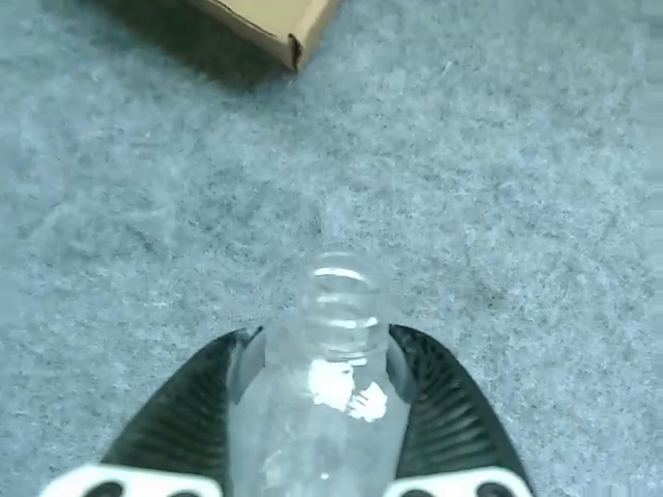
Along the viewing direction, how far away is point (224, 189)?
21.4 centimetres
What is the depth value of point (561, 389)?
23.5 centimetres
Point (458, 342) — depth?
22.9 centimetres
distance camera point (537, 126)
22.4 centimetres
